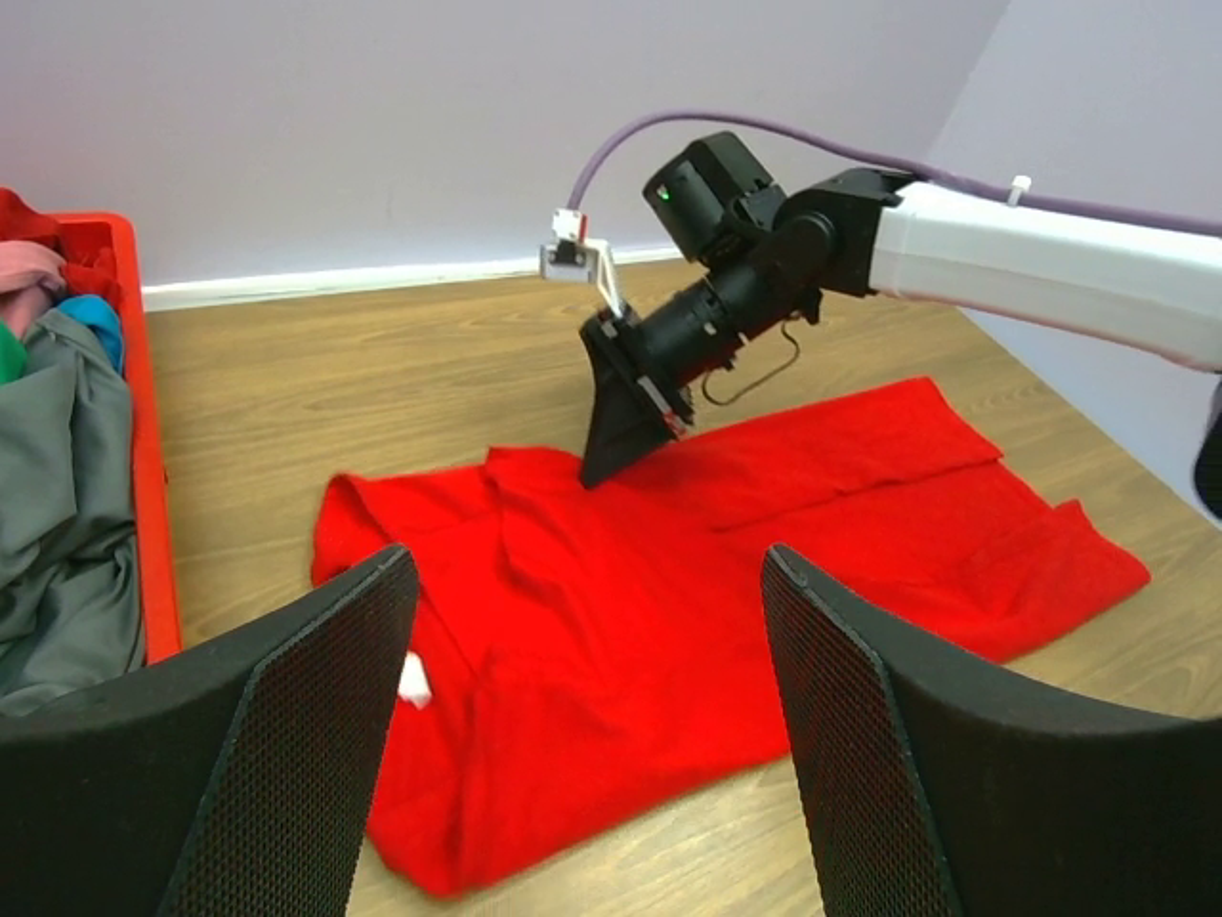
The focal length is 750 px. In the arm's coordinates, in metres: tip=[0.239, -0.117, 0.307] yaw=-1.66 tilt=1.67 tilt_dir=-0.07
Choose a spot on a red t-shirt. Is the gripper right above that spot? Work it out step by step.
Red t-shirt: at (592, 639)
Where the gripper would land: below the image
Offset right in the image: about 0.050 m
Offset up in the image: about 0.165 m
Image right, in the arm's axes = (cos(yaw), sin(yaw)) = (cos(-1.66), sin(-1.66)) = (-0.089, -0.996)
Image up, in the arm's axes = (-sin(yaw), cos(yaw)) = (0.996, -0.089)
Move = offset right * image right + offset up * image up = 0.050 * (-0.089, -0.996) + 0.165 * (0.996, -0.089) = (0.160, -0.064) m
Goal = tip + move = (0.239, -0.117) + (0.160, -0.064) = (0.399, -0.181) m
Length of the move = sqrt(0.160^2 + (-0.064)^2) = 0.172 m
Lined up (within 0.02 m)? 0.172 >= 0.02, so no
